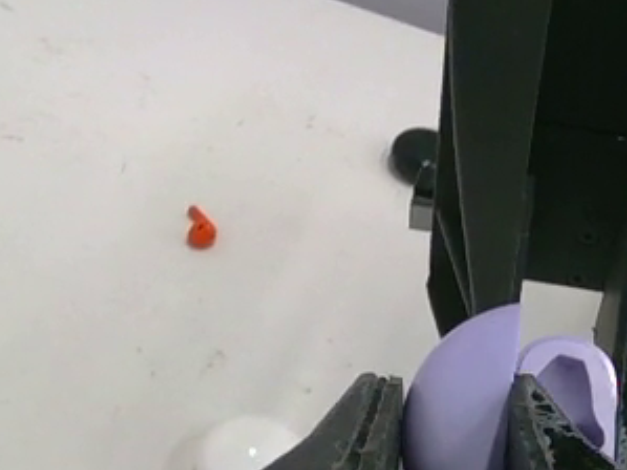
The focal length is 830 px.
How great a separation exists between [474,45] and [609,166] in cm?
4.9

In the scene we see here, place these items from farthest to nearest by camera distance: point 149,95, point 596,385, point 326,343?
point 149,95, point 326,343, point 596,385

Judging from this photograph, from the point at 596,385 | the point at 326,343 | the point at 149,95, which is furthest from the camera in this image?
the point at 149,95

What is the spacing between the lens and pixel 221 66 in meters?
0.639

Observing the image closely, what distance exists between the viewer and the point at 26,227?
49.4cm

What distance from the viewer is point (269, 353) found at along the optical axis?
17.68 inches

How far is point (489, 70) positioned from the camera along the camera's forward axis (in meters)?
0.166

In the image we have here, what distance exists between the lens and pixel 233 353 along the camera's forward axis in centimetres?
44.6

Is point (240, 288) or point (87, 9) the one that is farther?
point (87, 9)

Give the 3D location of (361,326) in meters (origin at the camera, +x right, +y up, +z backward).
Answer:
(0.028, -0.052, -0.471)

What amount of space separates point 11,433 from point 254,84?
1.049 ft

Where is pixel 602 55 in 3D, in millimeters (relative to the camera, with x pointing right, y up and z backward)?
(62, 39, -173)

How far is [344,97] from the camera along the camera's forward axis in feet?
2.076

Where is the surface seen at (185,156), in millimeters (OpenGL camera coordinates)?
(-80, 50, -558)

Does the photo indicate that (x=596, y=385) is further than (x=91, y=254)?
No

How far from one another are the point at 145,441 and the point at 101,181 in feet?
0.619

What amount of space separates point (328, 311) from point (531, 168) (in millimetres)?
291

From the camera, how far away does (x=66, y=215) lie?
50.5cm

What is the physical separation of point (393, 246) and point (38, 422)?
9.00 inches

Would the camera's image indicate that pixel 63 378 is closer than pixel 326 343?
Yes

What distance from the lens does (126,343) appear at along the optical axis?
443 millimetres

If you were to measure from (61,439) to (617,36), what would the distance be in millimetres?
321

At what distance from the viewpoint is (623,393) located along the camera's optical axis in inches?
6.22
